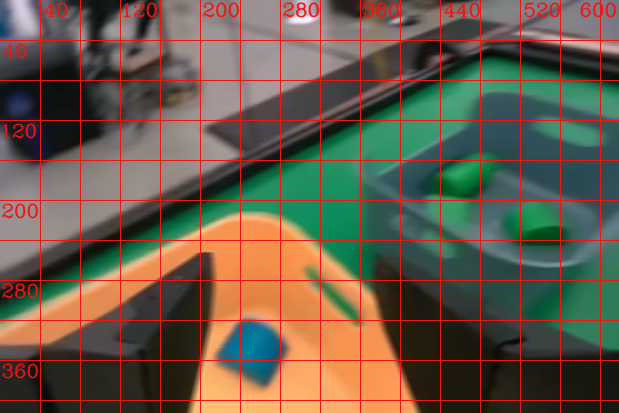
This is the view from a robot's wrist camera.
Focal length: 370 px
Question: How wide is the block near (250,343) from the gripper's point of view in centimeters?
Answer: Approx. 3.9 cm.

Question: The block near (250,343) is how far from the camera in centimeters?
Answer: Approx. 24.1 cm.

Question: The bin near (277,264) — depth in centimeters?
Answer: Approx. 24.7 cm.

